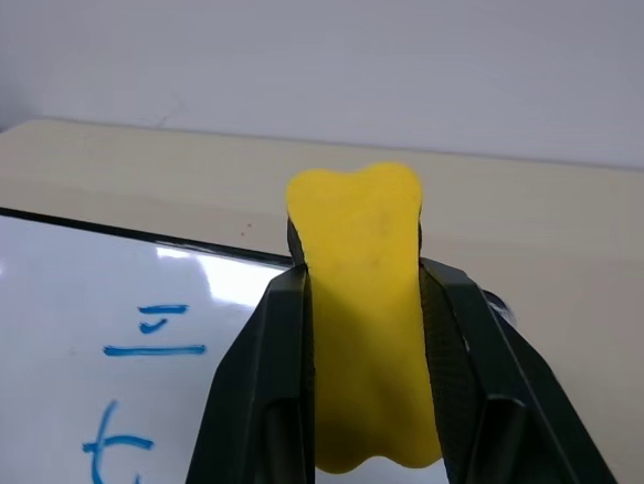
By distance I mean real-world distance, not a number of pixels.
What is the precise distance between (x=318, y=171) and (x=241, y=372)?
0.051 metres

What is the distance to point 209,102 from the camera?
19.86 inches

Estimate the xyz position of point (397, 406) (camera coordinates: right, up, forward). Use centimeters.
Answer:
(1.5, -3.4, 9.0)

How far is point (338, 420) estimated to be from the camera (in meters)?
0.089

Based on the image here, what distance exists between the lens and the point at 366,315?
0.092 meters

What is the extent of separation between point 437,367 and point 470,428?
1.7cm

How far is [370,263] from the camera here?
0.094 metres

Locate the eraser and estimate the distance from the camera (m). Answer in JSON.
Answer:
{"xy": [365, 306], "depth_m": 0.093}

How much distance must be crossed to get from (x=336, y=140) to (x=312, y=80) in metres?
0.075

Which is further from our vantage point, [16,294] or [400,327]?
[16,294]

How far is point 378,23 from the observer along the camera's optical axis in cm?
39.8

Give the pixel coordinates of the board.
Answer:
(39, 339)

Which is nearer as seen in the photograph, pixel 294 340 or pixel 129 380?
pixel 294 340

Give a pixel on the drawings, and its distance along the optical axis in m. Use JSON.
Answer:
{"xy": [107, 442], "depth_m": 0.186}

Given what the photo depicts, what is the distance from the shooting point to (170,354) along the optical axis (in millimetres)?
190

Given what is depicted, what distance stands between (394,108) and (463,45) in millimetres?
91

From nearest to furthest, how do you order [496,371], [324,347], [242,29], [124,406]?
[496,371] < [324,347] < [124,406] < [242,29]

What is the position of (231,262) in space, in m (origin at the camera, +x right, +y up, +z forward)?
(-0.040, -0.009, 0.195)

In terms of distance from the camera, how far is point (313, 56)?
43.7 centimetres

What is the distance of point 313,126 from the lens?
0.497 meters
